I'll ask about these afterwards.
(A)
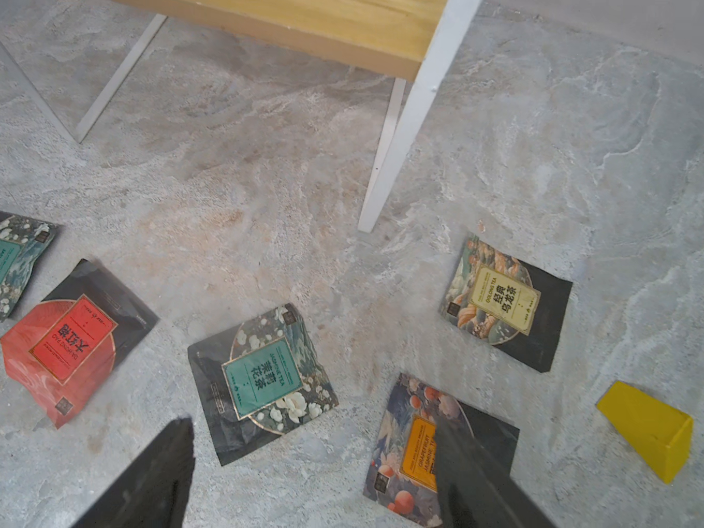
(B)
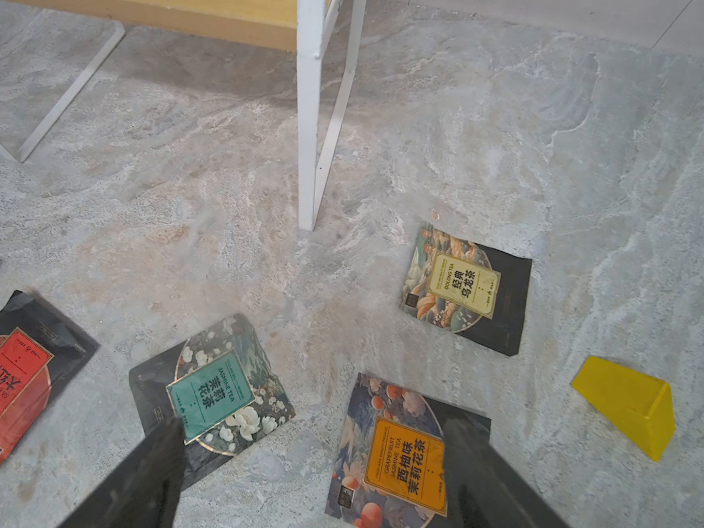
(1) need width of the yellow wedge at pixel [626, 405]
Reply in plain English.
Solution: Roughly 0.037 metres.
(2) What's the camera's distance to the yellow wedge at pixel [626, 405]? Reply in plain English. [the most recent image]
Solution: Looks like 0.219 metres.
